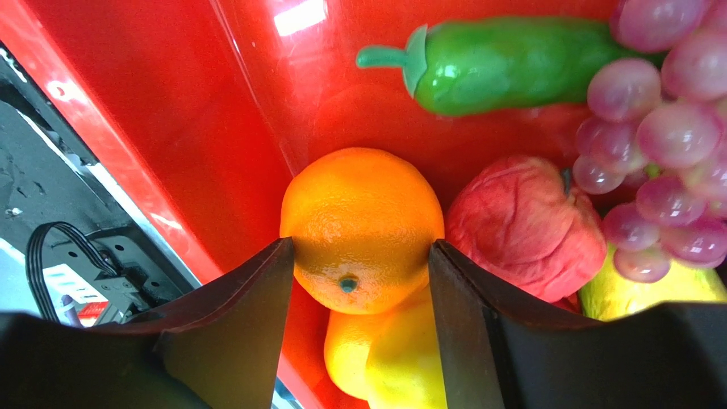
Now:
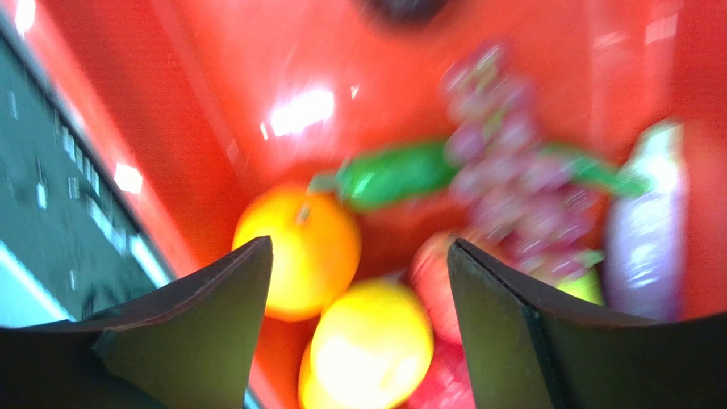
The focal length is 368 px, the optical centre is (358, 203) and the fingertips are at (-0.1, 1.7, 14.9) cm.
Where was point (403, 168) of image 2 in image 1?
[520, 53]
